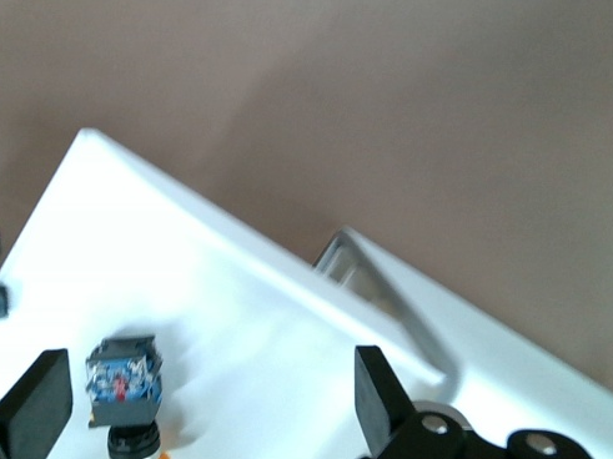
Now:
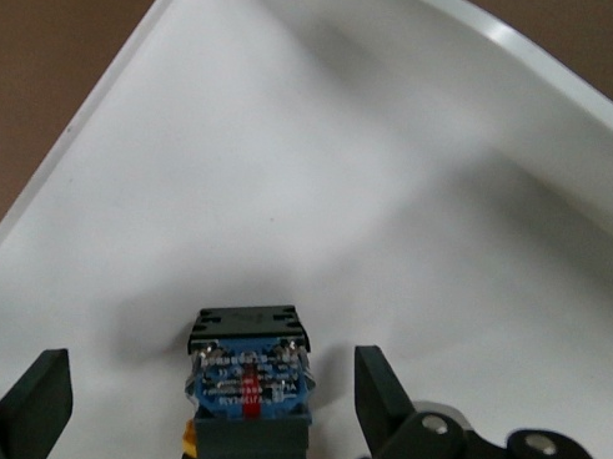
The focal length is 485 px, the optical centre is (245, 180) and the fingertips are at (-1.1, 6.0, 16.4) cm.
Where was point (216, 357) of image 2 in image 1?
[100, 369]
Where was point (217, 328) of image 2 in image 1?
[103, 353]
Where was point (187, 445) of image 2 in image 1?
[91, 416]
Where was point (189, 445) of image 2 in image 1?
[92, 416]
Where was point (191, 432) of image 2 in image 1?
[92, 409]
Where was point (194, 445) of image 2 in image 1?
[93, 416]
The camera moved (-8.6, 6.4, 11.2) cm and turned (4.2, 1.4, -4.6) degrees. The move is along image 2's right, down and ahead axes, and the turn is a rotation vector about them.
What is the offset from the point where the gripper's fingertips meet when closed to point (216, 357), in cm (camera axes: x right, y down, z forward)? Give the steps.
Match in image 1: (100, 369)
Lens distortion: small
Corrected for the turn = (100, 369) rotated by (-4.2, -1.4, 4.6) degrees = (65, 400)
Disparity in x = 65 - 216 = -151 px
Pixels from centre = 65 - 245 = -180 px
Depth = (focal length × move right - pixels from centre × move ahead) / disparity = (485 × (-8.6) - (-180) × 11.2) / (-151) = (-4171 - (-2016)) / (-151) = -2155 / (-151) = 14.3 cm
Right of the camera = (x - centre x) × depth / focal length = (216 - 245) × 14.3 / 485 = -0.9 cm
Down from the camera = (y - centre y) × depth / focal length = (357 - 180) × 14.3 / 485 = 5.2 cm
From the fingertips = (right, down, depth) - fingertips = (-0.9, 5.2, 14.3) - (-1.1, 6.0, 16.4) = (0.2, -0.8, -2.1) cm
Would the fingertips close on that exact spot? maybe
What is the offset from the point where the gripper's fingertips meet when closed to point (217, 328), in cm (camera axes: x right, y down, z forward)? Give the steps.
Match in image 1: (103, 353)
Lens distortion: small
Corrected for the turn = (103, 353) rotated by (-4.2, -1.4, 4.6) degrees = (70, 383)
Disparity in x = 70 - 217 = -147 px
Pixels from centre = 70 - 245 = -175 px
Depth = (focal length × move right - pixels from centre × move ahead) / disparity = (485 × (-8.6) - (-175) × 11.2) / (-147) = (-4171 - (-1960)) / (-147) = -2211 / (-147) = 15.0 cm
Right of the camera = (x - centre x) × depth / focal length = (217 - 245) × 15.0 / 485 = -0.9 cm
Down from the camera = (y - centre y) × depth / focal length = (328 - 180) × 15.0 / 485 = 4.6 cm
From the fingertips = (right, down, depth) - fingertips = (-0.9, 4.6, 15.0) - (-1.1, 6.0, 16.4) = (0.2, -1.4, -1.4) cm
Would the fingertips close on that exact spot? maybe
